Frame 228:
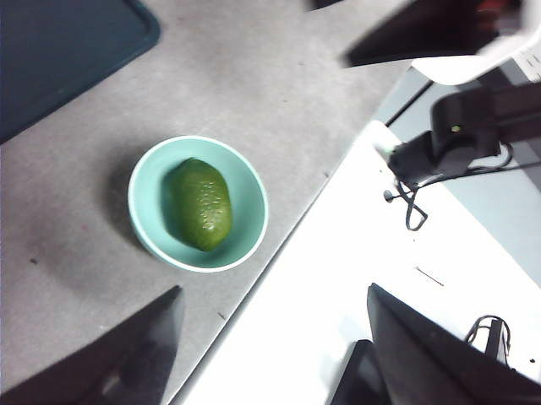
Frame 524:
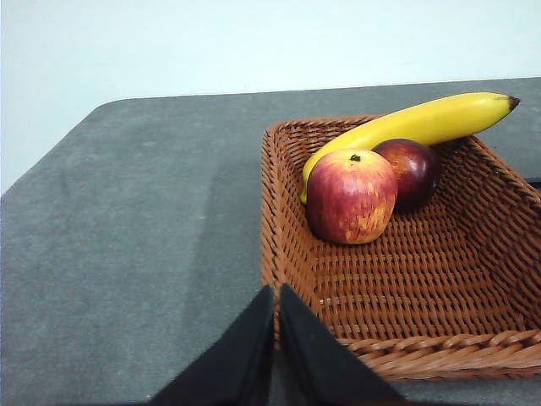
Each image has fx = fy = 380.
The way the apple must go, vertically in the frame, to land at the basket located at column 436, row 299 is down.
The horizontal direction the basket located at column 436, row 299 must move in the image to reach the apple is left.
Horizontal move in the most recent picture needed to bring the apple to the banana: right.
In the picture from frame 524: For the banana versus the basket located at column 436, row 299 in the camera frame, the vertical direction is up.
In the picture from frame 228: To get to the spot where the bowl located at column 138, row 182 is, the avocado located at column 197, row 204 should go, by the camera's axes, 1.8 inches to the left, 0.7 inches up and 0.4 inches back.
